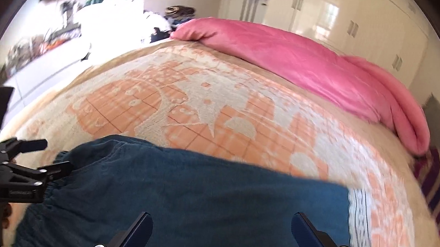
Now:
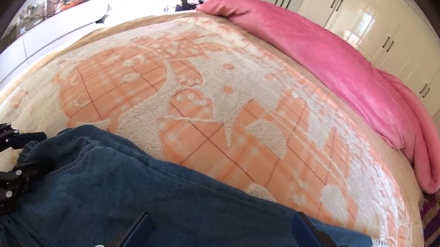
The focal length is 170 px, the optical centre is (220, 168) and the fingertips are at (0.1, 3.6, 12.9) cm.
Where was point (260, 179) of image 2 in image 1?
[238, 153]
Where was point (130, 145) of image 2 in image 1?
[147, 142]
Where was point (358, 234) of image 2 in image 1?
[333, 184]
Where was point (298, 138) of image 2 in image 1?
[265, 125]
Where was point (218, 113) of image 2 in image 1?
[202, 118]
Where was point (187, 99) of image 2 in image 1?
[179, 112]
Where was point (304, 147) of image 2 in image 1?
[271, 130]
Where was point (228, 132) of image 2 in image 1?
[211, 128]
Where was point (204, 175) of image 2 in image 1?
[199, 152]
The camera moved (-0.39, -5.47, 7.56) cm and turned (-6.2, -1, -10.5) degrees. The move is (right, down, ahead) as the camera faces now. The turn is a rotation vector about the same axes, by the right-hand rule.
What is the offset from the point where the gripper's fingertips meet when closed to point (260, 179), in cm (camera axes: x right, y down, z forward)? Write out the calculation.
In image 1: (238, 153)
Lens distortion: small
Without the rotation = (238, 153) rotated by (6.2, 1, 10.5) degrees = (245, 138)
Parallax in y = 138 - 179 = -41 px
Pixels from centre = 138 - 168 = -30 px
Depth = (focal length · move down - pixels from centre · move ahead) / parallax = (170 · (-5.47) - (-30) · 7.56) / (-41) = (-929.9 - (-226.8)) / (-41) = -703.1 / (-41) = 17.1 cm
Right of the camera = (x - centre x) · depth / focal length = (260 - 220) · 17.1 / 170 = 4.0 cm
Down from the camera = (y - centre y) · depth / focal length = (179 - 168) · 17.1 / 170 = 1.1 cm
Offset = (right, down, depth) - fingertips = (4.0, 1.1, 17.1) - (0.1, 3.6, 12.9) = (3.9, -2.5, 4.2) cm
Between the fingers? no
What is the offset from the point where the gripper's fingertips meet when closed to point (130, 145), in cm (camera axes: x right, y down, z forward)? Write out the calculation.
In image 1: (147, 142)
Lens distortion: large, but it mostly cancels out here
Without the rotation = (147, 142) rotated by (6.2, 1, 10.5) degrees = (156, 110)
Parallax in y = 110 - 145 = -35 px
Pixels from centre = 110 - 168 = -58 px
Depth = (focal length · move down - pixels from centre · move ahead) / parallax = (170 · (-5.47) - (-58) · 7.56) / (-35) = (-929.9 - (-438.48)) / (-35) = -491.42 / (-35) = 14.0 cm
Right of the camera ≈ -8.3 cm
Down from the camera ≈ -2.1 cm
Offset = (right, down, depth) - fingertips = (-8.3, -2.1, 14.0) - (0.1, 3.6, 12.9) = (-8.4, -5.7, 1.1) cm
Between the fingers? no
